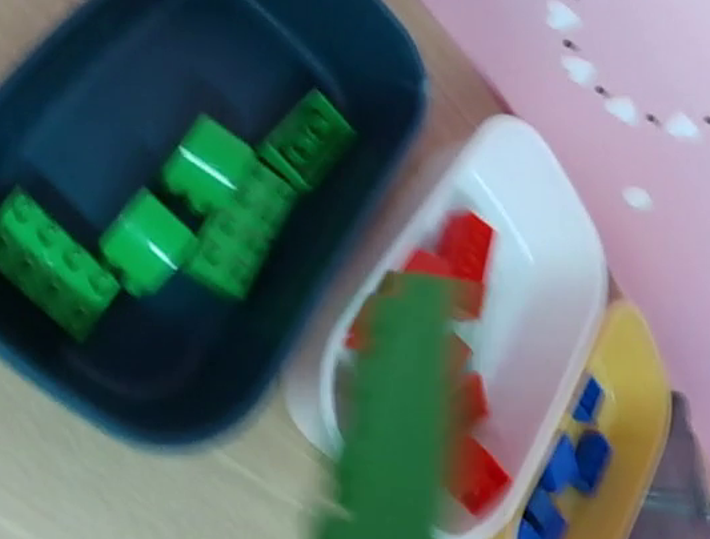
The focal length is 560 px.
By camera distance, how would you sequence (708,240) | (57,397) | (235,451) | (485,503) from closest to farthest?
(57,397), (235,451), (485,503), (708,240)

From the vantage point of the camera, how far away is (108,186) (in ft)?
0.818

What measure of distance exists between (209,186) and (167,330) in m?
0.072

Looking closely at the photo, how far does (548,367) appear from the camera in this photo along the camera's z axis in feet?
1.189

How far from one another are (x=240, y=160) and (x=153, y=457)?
148 mm

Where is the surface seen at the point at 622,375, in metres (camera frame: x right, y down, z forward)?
(0.246, 0.095, 0.468)

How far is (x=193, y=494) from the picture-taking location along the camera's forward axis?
0.260 meters

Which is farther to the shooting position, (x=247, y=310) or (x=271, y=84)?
(x=271, y=84)

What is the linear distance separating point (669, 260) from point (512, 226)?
18.2cm

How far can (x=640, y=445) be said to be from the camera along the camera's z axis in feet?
1.452

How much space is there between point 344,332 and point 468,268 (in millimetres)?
134

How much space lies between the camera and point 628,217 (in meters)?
0.456

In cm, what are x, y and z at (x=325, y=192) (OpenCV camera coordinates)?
(-1.6, -4.0, 29.2)

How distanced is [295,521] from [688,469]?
0.450m

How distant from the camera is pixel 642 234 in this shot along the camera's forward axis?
1.514 feet

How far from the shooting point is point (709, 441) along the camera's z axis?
66.1 centimetres

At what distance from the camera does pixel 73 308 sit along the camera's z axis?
0.220 metres

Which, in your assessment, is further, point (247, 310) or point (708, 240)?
point (708, 240)

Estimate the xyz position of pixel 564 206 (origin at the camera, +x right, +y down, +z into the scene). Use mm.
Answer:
(148, -47, 381)

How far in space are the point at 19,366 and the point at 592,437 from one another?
43.8cm

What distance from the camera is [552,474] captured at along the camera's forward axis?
14.89 inches

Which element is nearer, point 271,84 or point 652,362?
point 271,84

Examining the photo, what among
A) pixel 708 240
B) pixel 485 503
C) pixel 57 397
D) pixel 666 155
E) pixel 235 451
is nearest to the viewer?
pixel 57 397
